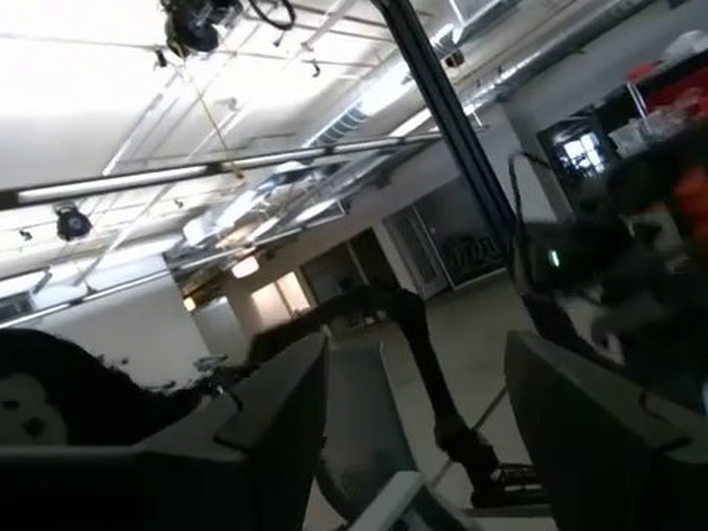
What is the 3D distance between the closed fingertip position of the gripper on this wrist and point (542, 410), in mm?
31

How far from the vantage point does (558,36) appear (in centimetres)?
442.6

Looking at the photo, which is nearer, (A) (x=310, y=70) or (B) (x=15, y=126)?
(B) (x=15, y=126)

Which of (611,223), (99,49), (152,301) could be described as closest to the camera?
(611,223)

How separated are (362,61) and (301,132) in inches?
39.28

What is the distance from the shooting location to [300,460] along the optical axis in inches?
3.15

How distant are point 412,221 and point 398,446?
414.4 cm

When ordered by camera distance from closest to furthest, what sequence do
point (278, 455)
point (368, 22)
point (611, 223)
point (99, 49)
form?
point (278, 455), point (611, 223), point (99, 49), point (368, 22)

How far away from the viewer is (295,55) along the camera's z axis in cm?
348.1

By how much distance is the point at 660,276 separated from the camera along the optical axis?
1.348ft

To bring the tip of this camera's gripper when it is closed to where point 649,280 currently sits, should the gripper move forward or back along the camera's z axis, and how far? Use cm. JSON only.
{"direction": "forward", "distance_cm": 30.2}

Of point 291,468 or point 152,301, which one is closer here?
point 291,468

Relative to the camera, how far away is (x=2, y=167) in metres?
3.37

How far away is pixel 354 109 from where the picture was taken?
173.37 inches

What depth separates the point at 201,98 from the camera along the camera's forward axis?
352.6 centimetres

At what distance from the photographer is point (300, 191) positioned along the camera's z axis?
5.41 meters

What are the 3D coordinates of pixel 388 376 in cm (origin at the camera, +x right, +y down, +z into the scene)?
(10.2, 32.3, 137.9)

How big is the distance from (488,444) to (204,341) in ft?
16.38

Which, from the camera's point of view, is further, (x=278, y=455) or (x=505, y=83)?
(x=505, y=83)

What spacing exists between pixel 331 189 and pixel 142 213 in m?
1.98

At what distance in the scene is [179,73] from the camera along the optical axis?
124.47 inches

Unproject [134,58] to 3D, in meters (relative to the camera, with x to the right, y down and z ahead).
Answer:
(-1.313, -1.244, 2.885)

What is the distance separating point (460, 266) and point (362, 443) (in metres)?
4.00

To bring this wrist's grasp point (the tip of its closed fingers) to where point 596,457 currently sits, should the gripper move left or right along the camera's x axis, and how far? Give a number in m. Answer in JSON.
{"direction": "right", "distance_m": 0.022}

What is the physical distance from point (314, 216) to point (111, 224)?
208.4 centimetres

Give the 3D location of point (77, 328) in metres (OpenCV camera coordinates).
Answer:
(-2.943, 0.669, 5.127)

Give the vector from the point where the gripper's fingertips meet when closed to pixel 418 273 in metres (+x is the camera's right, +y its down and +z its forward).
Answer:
(0.708, 0.073, 5.214)
